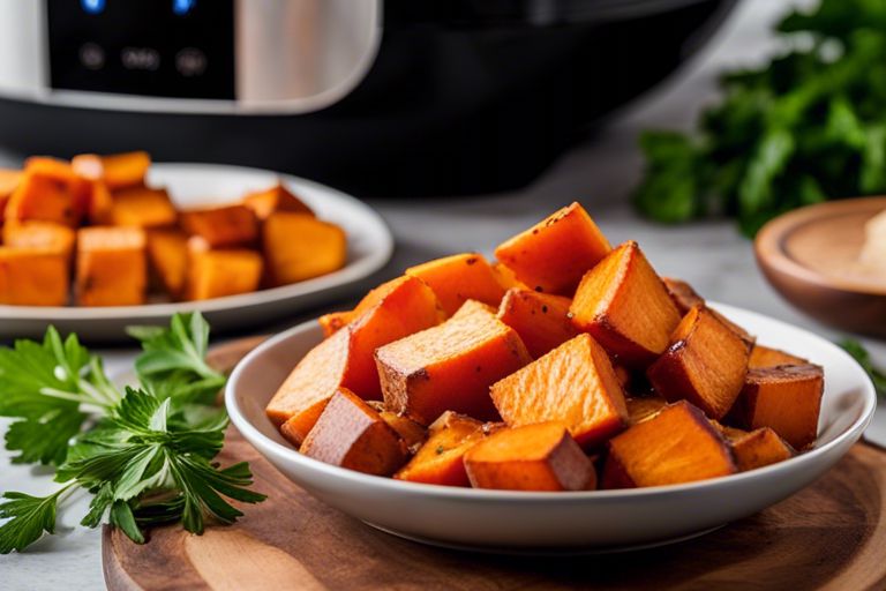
the roasted sweet potato cube at pixel x=352, y=354 depth (from camera): 0.659 m
the bowl rim at pixel x=539, y=495 z-depth: 0.577 m
the spot at x=226, y=257 camera depth: 0.908 m
3D dist the bowl rim at pixel x=539, y=495 to the roasted sweet potato cube at pixel x=352, y=354: 0.105 m
the spot at x=761, y=384 depth (from camera): 0.644 m
viewer distance to the spot at x=110, y=472: 0.664 m
the spot at x=194, y=484 distance from lens: 0.652 m
Distance (the spot at x=761, y=384, the spot at x=110, y=472): 0.208 m
